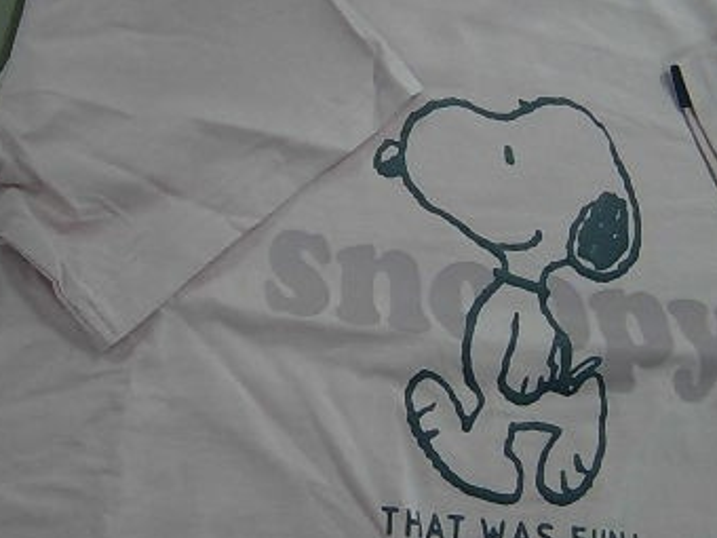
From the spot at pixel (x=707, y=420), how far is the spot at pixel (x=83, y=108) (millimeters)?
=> 283 millimeters
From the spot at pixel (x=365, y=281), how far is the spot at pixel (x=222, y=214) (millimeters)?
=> 62 millimeters
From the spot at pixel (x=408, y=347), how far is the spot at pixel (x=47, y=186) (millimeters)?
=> 149 millimeters
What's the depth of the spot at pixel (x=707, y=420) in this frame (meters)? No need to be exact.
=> 0.43 meters
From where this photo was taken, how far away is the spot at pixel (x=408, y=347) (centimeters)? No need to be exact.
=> 38 centimeters
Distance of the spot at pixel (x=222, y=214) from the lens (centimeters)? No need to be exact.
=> 37 centimeters
